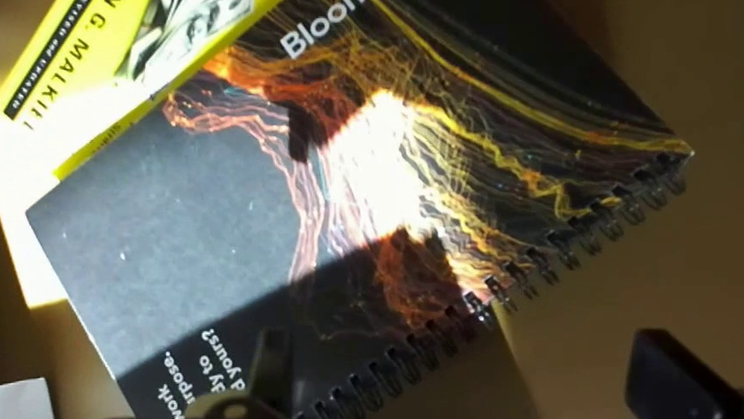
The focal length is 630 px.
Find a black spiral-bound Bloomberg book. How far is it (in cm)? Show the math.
Pixel: (368, 181)
Endpoints: (109, 368), (570, 32)
Size in pixels = sqrt((570 - 109)**2 + (368 - 32)**2) = 570 px
Physical size ~ 22.6 cm
Distance from the camera = focal length * physical size / size in pixels = 630 * 22.6 / 570 = 25.0 cm
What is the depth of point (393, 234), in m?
0.234
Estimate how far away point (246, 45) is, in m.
0.266
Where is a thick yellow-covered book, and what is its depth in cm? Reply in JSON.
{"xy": [125, 38], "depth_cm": 29.6}
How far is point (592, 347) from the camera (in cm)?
26.5
